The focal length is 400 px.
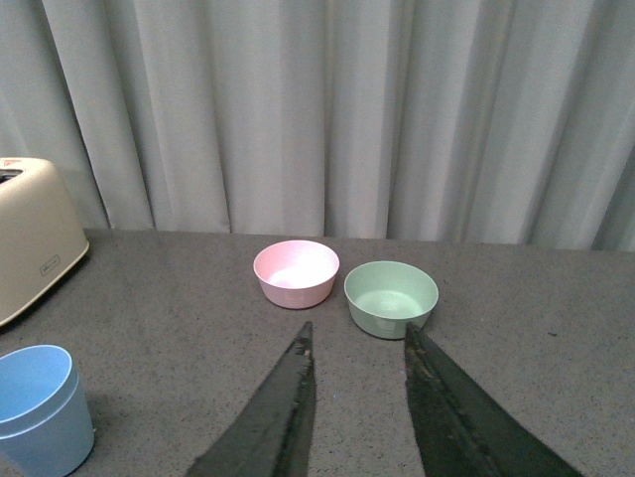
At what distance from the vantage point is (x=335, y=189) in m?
0.698

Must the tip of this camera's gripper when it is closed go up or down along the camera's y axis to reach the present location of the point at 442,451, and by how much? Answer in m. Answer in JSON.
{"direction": "down", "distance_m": 0.018}

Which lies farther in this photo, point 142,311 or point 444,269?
point 444,269

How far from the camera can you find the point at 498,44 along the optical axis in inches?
22.74

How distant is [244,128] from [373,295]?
1.088 feet

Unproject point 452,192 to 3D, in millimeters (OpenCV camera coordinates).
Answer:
(233, -88, 682)

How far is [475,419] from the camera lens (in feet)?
0.220

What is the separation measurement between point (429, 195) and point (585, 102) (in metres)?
0.270

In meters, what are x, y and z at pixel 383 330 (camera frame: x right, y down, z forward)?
(0.079, 0.105, 0.477)

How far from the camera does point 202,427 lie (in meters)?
0.388

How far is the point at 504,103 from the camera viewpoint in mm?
623

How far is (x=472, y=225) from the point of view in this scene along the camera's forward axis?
0.740 m

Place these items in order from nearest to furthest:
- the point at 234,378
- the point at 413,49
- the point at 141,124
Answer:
the point at 234,378 → the point at 413,49 → the point at 141,124

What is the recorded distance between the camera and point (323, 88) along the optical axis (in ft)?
1.997

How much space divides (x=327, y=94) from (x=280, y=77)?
0.284 feet

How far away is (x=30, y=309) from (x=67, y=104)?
323 mm

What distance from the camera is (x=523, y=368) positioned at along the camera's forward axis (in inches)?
17.78

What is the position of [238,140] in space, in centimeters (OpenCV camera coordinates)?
(-13.0, -16.8, 64.6)

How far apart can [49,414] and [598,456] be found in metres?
0.478

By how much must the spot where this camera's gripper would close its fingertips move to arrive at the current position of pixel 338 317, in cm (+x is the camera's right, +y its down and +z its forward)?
(2.0, 7.6, 42.5)

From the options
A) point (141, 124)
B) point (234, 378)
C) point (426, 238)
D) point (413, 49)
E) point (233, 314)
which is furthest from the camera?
point (426, 238)

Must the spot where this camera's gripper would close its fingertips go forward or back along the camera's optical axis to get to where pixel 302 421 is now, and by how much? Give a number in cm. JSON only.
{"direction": "back", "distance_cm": 2.2}

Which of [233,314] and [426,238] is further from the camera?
[426,238]

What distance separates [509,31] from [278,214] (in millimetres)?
453

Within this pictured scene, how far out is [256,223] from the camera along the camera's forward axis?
2.374 ft

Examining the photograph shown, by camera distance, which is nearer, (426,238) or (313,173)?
(313,173)

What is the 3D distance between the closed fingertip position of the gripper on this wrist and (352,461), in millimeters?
312
